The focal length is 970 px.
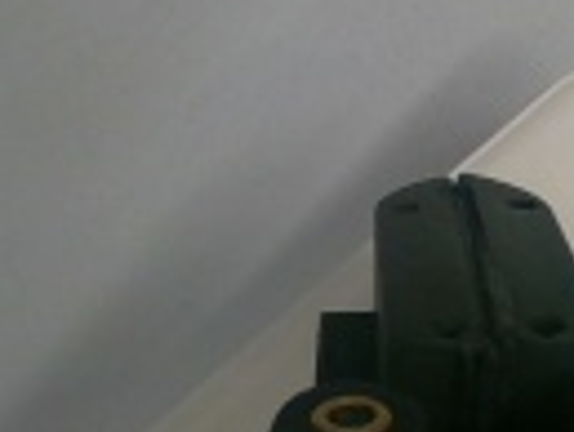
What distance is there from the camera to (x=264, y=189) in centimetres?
14.4

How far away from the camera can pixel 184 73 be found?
148 mm

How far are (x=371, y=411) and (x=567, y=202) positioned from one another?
0.053 metres

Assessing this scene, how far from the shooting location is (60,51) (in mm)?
147

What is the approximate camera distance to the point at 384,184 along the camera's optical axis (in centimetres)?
14.6

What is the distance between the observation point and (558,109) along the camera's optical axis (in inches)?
4.72

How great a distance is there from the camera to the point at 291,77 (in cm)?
14.9

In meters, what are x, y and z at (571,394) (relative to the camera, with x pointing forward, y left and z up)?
(0.079, -0.024, -0.015)

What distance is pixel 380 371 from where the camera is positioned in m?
0.083

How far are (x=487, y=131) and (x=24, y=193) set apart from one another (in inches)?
2.76

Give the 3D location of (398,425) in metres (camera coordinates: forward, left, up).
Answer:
(0.073, -0.009, -0.016)

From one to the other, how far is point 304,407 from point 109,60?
8.6 centimetres

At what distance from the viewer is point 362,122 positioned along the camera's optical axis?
0.148 m

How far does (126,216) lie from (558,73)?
0.072m

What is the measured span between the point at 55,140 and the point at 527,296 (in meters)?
0.083

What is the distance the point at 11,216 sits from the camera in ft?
0.460

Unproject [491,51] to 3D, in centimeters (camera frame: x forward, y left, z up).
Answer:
(15.3, -3.3, 2.7)
